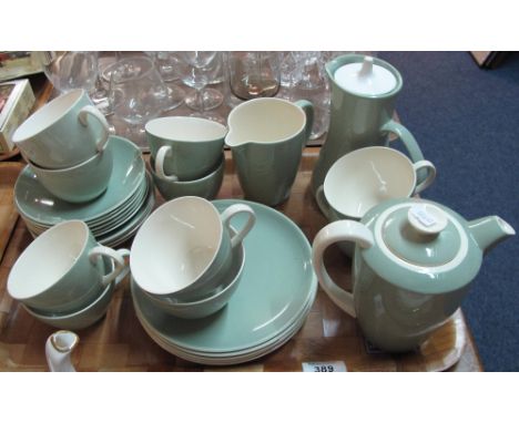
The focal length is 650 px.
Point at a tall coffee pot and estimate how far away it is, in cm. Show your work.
Position in the image: (362, 111)
Opposite edges: (314, 194), (373, 58)
Span in pixels = sqrt((373 - 314)^2 + (194 - 58)^2) = 148 px
Physical span: about 16.1 cm
Distance from the camera = focal length * physical span / span in pixels = 650 * 16.1 / 148 = 70.7 cm
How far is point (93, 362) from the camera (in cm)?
65.1
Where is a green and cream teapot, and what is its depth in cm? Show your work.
Position in the image: (406, 267)
Opposite edges: (333, 300), (506, 223)
Span in pixels = sqrt((506 - 333)^2 + (300 - 223)^2) = 189 px
Physical span: about 16.6 cm
Distance from the camera = focal length * physical span / span in pixels = 650 * 16.6 / 189 = 57.1 cm
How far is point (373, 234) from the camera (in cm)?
57.4
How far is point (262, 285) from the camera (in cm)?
67.8
